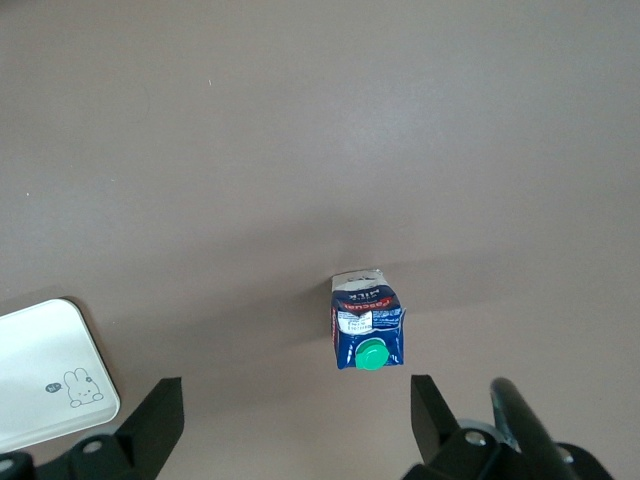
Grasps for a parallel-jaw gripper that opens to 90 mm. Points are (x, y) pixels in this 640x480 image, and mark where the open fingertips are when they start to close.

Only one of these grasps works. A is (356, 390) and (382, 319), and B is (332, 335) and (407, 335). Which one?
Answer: B

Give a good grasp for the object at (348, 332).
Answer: [[327, 335], [411, 329]]

